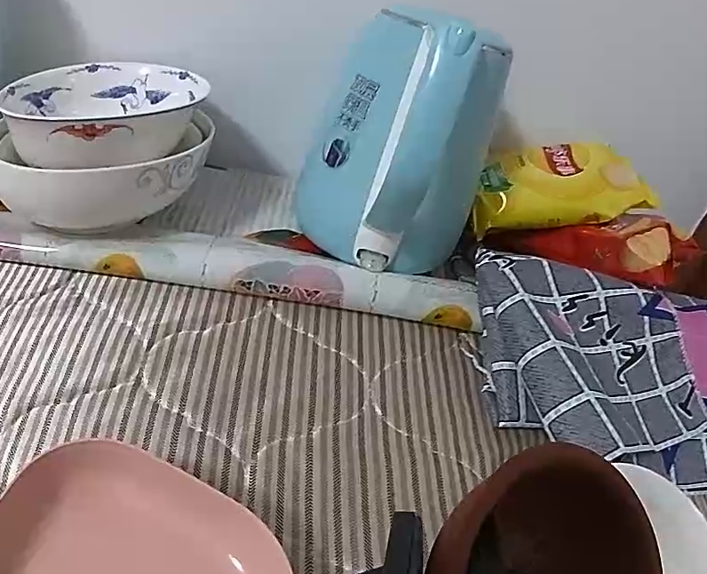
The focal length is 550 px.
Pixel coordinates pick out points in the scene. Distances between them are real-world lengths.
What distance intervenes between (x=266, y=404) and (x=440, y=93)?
0.214m

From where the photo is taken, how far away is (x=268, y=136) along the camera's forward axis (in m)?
0.528

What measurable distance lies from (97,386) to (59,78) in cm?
30.1

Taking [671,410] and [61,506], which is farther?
[671,410]

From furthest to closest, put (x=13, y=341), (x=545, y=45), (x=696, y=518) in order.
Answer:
(x=545, y=45)
(x=13, y=341)
(x=696, y=518)

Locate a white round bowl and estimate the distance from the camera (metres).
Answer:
(691,571), 0.241 metres

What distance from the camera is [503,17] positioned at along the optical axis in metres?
0.461

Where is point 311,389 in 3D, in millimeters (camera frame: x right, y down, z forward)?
(-27, 64, 341)

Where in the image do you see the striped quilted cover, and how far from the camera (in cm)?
[3,376], 28.9 cm

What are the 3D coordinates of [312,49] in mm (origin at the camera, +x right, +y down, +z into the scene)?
(-45, -224, 479)

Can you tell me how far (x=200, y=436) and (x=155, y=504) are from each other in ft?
0.217

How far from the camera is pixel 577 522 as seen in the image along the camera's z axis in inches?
4.41

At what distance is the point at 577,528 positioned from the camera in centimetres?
11.2

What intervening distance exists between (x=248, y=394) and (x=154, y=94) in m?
0.299

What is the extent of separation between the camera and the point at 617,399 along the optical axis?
1.149ft

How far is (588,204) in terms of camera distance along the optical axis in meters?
0.455

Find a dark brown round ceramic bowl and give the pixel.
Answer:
(563, 554)

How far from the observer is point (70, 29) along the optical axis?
17.17 inches

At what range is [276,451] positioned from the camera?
299 millimetres

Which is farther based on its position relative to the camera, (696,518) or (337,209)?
(337,209)
